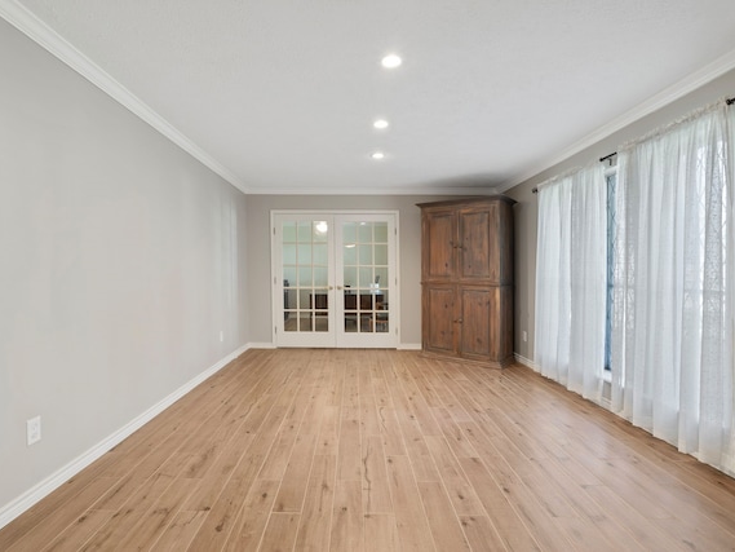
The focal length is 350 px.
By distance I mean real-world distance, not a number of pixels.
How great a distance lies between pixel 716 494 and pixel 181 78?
3911 millimetres

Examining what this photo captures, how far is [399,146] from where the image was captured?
11.5 ft

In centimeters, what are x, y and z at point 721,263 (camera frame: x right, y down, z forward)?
(203, -7, 203)

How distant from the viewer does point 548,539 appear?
1.56m

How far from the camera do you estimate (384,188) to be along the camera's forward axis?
5.22m

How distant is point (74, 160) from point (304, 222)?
343 cm

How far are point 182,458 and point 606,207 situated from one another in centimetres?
382

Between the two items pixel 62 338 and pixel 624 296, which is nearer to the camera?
pixel 62 338

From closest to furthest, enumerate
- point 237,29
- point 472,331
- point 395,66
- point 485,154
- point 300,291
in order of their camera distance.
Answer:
point 237,29 → point 395,66 → point 485,154 → point 472,331 → point 300,291

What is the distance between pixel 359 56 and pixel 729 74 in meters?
2.17

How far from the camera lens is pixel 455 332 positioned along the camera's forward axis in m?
4.70

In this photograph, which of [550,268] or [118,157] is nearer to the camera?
[118,157]

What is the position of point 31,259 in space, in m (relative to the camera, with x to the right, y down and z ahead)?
(-1.71, -0.09, 1.78)

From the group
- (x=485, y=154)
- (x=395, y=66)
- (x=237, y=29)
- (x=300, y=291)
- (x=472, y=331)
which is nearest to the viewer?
(x=237, y=29)

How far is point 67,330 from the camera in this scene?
201cm

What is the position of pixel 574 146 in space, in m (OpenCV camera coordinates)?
(2.01, -1.26, 3.44)

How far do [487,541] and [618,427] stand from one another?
1.78m

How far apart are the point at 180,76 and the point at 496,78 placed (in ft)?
6.65

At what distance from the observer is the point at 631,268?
2.71m

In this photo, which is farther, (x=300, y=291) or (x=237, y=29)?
(x=300, y=291)

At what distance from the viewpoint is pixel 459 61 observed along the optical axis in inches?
81.8

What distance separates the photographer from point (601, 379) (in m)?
3.10

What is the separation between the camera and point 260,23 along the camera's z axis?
1.76 metres
